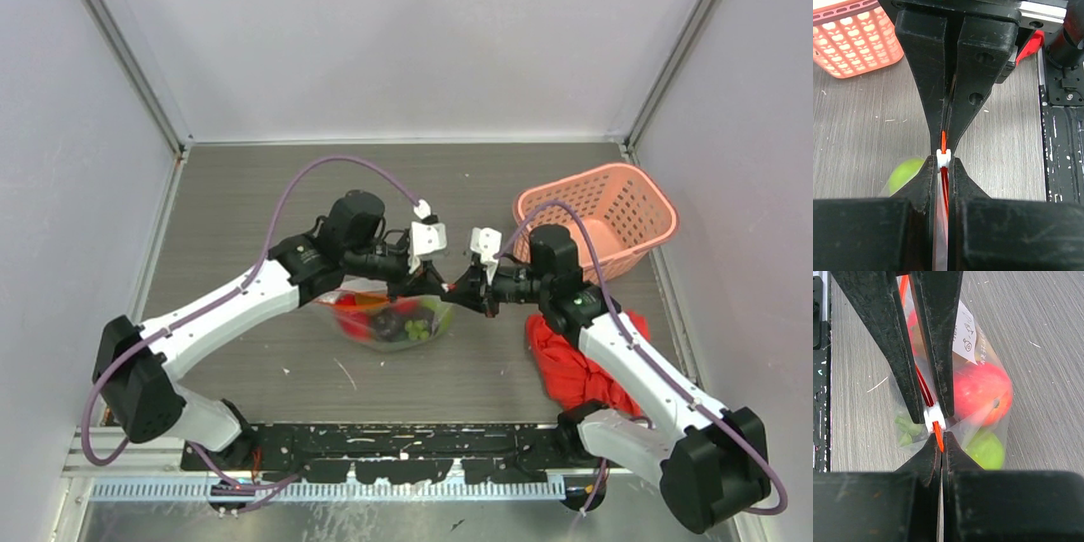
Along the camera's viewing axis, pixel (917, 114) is 39 cm out.
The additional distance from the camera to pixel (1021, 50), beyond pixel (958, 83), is 2 cm.
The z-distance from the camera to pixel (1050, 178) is 37 cm.
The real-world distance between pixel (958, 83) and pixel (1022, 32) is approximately 5 cm.
